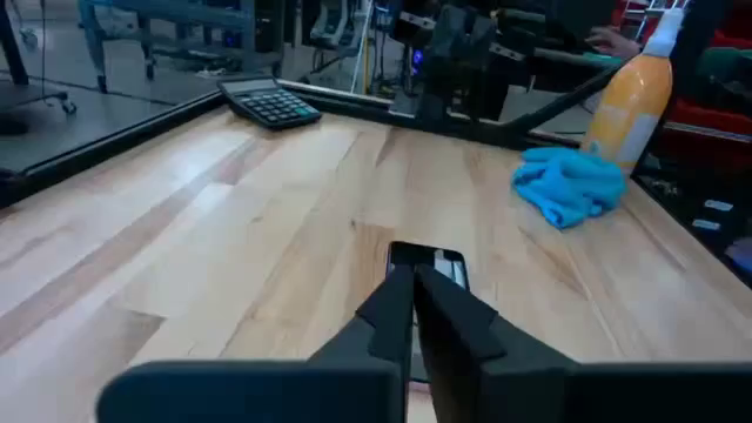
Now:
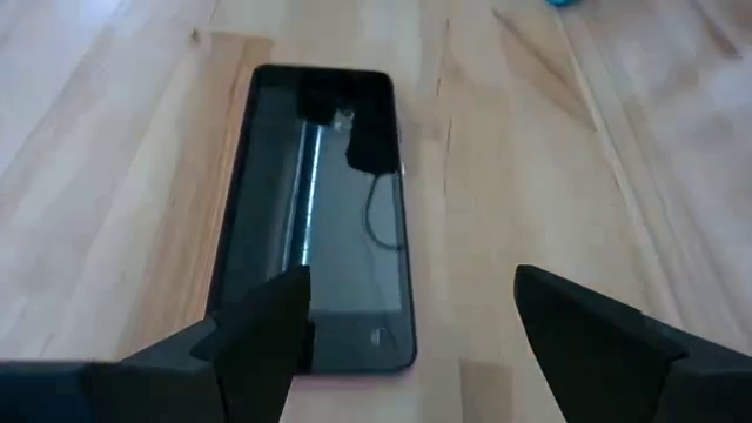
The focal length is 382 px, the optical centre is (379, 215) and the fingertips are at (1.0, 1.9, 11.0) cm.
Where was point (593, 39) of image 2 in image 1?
[585, 252]
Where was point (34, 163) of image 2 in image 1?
[276, 282]
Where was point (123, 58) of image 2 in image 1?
[317, 232]
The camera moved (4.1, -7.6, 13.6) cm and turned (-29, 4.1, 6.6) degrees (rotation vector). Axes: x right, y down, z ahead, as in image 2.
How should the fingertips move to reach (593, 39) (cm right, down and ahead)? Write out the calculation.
In image 1: (585, 252)
Lens distortion: small
With the camera's turn undone = (585, 252) rotated by (29, -4.1, -6.6) degrees = (560, 27)
Shift in x = 560 - 593 = -33 px
Pixels from centre = 560 - 379 = 181 px
Depth = (focal length * move right - pixels from centre * move ahead) / shift = (382 * 4.1 - 181 * 13.6) / (-33) = (1566.2 - 2461.6) / (-33) = -895.4 / (-33) = 27.1 cm
Right of the camera ~ 15.5 cm
Down from the camera ~ -12.6 cm
From the fingertips = (right, down, depth) - fingertips = (15.5, -12.6, 27.1) - (1.0, 1.9, 11.0) = (14.5, -14.5, 16.1) cm
Would the fingertips close on that exact spot? no
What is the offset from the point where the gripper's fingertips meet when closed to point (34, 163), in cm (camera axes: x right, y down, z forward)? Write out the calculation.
In image 1: (276, 282)
Lens distortion: small
With the camera's turn undone = (276, 282) rotated by (29, -4.1, -6.6) degrees = (239, 97)
Shift in x = 239 - 34 = 205 px
Pixels from centre = 239 - 379 = -140 px
Depth = (focal length * move right - pixels from centre * move ahead) / shift = (382 * 4.1 - (-140) * 13.6) / 205 = (1566.2 - (-1904)) / 205 = 3470.2 / 205 = 16.9 cm
Right of the camera ~ -15.5 cm
Down from the camera ~ -2.3 cm
From the fingertips = (right, down, depth) - fingertips = (-15.5, -2.3, 16.9) - (1.0, 1.9, 11.0) = (-16.5, -4.2, 5.9) cm
Would the fingertips close on that exact spot? no
